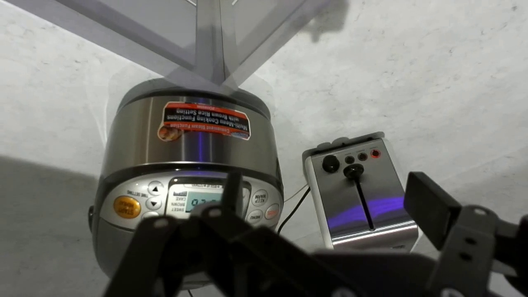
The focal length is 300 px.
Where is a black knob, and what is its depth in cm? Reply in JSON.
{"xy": [352, 171], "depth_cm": 48.1}
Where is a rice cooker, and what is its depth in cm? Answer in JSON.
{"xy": [189, 135], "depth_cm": 32.6}
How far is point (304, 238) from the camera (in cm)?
103.3
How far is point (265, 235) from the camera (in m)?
0.094
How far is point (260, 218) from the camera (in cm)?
34.2
